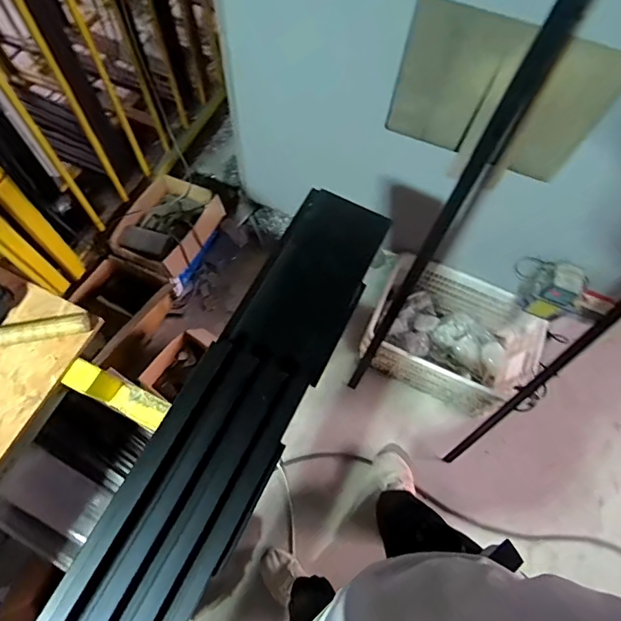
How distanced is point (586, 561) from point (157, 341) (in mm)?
1655

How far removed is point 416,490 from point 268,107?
1229 mm

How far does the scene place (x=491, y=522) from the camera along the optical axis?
150.5cm

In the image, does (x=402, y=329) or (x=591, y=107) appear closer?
(x=591, y=107)

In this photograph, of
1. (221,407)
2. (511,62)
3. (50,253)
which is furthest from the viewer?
(50,253)

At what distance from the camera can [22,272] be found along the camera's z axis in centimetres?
132.2

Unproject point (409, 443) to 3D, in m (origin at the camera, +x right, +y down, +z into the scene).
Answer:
(0.348, 0.470, 1.582)

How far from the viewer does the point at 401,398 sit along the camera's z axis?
161.0cm

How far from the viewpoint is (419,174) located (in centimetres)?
118.2

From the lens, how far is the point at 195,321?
1.693 m

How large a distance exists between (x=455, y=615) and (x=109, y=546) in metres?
0.453

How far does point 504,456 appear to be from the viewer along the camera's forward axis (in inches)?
62.57

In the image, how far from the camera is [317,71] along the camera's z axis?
1.034m

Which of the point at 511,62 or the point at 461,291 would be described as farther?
the point at 461,291

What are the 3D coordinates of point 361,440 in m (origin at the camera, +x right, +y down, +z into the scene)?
(0.183, 0.463, 1.601)

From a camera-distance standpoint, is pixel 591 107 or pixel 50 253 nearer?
pixel 591 107

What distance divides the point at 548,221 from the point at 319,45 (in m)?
0.734

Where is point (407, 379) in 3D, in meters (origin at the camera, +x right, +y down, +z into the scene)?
(0.345, 0.245, 1.587)

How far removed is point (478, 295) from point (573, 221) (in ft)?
1.437

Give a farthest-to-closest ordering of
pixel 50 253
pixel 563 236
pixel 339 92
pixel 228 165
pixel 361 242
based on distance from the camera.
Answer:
pixel 228 165, pixel 50 253, pixel 563 236, pixel 339 92, pixel 361 242

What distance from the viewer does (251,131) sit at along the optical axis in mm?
1259

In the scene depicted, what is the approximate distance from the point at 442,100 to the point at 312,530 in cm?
124.4

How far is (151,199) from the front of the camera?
1648 mm
